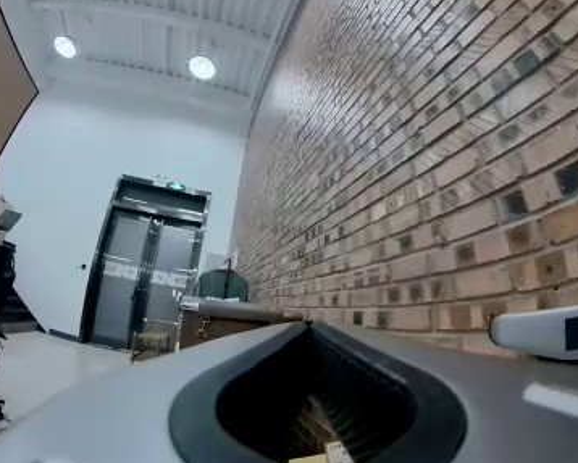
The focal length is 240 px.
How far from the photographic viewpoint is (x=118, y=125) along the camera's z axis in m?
4.31

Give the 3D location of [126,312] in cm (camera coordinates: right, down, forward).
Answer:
(-286.1, 146.6, 384.2)

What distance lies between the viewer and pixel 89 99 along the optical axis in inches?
161.62

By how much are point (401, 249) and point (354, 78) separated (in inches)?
31.74

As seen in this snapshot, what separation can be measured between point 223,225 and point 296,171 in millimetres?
3470

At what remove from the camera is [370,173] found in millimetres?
752

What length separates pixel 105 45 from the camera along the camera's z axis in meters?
3.76

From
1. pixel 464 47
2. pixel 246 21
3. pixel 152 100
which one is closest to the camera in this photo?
pixel 464 47

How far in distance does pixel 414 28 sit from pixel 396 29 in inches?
4.45

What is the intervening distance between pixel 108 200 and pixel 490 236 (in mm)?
5291

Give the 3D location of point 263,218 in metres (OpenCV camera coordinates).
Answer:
(-0.222, -0.113, 2.140)

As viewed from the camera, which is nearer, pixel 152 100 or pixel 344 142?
pixel 344 142

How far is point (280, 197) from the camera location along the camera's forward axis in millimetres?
1744

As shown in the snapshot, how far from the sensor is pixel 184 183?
15.170 ft

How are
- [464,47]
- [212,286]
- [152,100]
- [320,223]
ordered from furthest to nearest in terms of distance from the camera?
[152,100] → [212,286] → [320,223] → [464,47]

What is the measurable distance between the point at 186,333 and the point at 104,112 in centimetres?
582.1

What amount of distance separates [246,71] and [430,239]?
5735mm

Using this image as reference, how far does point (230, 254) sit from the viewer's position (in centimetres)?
428.0

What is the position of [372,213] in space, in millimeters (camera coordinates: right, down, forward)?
(256, -53, 721)

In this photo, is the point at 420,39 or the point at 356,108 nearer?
the point at 420,39

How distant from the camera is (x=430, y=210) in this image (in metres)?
0.51

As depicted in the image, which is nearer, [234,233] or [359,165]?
[359,165]

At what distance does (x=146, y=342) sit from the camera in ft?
7.64
